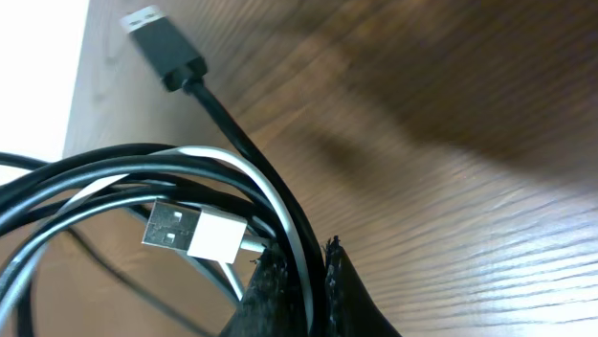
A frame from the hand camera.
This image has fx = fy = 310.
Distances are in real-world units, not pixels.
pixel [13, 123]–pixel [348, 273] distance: 0.761 metres.
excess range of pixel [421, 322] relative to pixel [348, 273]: 0.091 metres.
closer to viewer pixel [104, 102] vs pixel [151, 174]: Pixel [151, 174].
